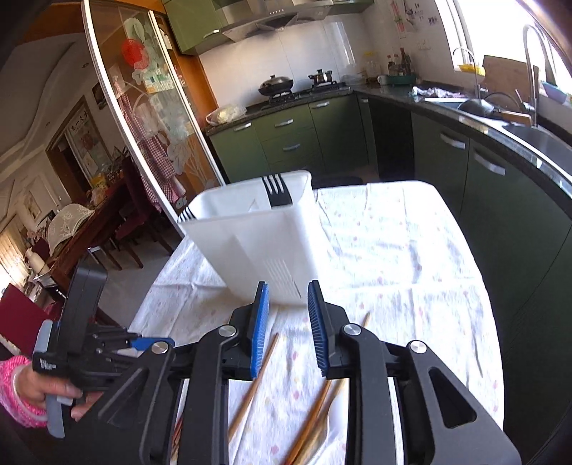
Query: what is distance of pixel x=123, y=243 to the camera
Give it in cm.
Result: Roughly 170.7 centimeters
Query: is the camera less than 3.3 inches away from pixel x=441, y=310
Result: No
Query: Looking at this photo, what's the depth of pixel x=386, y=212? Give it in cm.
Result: Roughly 36.0 centimeters
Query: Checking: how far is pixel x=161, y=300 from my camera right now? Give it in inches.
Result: Roughly 14.3 inches
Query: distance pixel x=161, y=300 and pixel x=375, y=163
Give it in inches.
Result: Roughly 67.0 inches
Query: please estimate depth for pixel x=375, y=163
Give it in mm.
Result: Roughly 1582 millimeters
